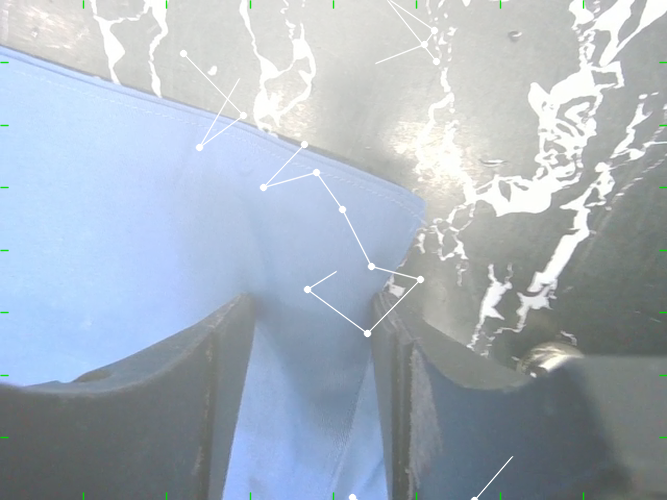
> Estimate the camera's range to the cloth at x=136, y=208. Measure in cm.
14.2
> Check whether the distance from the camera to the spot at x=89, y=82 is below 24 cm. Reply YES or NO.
YES.
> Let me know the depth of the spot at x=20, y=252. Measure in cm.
14.9
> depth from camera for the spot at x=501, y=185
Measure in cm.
13.9
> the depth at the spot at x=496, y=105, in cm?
13.2
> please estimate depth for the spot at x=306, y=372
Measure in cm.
15.4
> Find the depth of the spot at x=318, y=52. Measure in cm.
12.9
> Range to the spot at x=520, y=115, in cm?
13.2
